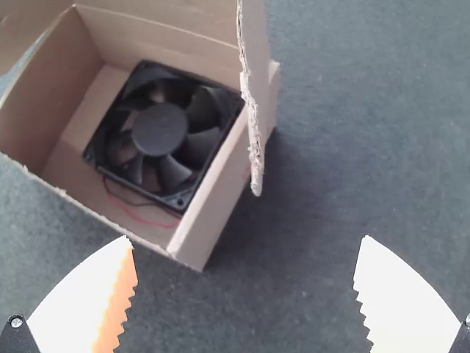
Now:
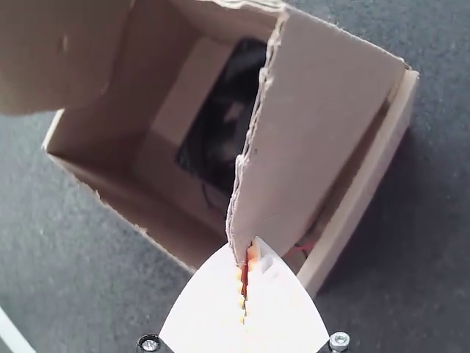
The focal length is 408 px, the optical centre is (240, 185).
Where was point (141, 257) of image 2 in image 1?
[44, 255]
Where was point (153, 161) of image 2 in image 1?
[59, 172]
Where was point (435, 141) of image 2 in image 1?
[298, 155]
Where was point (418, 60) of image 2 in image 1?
[287, 91]
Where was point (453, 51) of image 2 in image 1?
[320, 83]
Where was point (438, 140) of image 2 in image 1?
[302, 155]
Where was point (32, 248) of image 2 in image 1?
out of view
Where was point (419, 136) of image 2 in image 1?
[284, 151]
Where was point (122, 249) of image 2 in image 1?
[28, 248]
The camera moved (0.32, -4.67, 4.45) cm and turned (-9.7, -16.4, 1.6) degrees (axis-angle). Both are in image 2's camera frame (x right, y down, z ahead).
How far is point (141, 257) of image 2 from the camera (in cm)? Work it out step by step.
Same point in image 1: (44, 255)
Lens distortion: too large to triangulate
Depth by eye ~ 29.0 cm
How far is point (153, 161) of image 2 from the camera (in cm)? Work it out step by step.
Same point in image 1: (59, 172)
Lens distortion: too large to triangulate
Depth by eye ~ 29.4 cm
